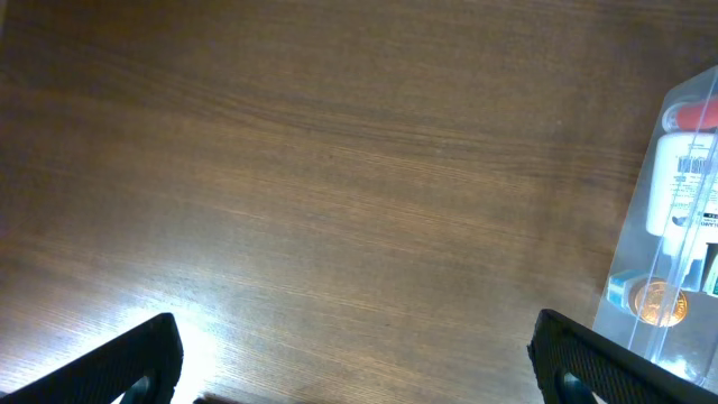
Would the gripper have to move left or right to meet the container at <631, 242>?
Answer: Right
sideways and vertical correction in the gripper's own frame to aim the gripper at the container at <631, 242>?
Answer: Right: 0.267 m; down: 0.120 m
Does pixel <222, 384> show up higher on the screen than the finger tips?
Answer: No
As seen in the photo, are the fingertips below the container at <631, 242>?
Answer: Yes
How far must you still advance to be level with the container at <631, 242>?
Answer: 0.231 m
